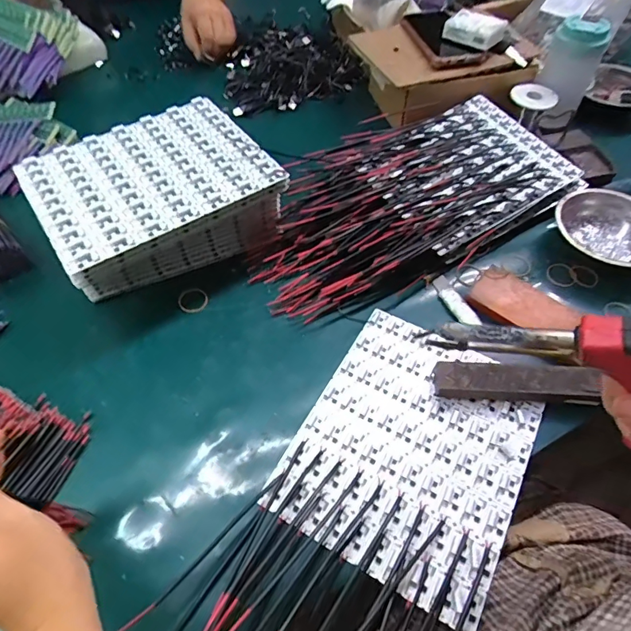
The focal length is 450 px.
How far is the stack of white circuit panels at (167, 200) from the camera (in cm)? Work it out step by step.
Edges: (48, 242), (276, 161)
True span: about 29.1 cm
Apparent span = sqrt((276 - 48)^2 + (242 - 161)^2) = 242 px
Distance = focal length * true span / apparent span = 450 * 29.1 / 242 = 54.1 cm
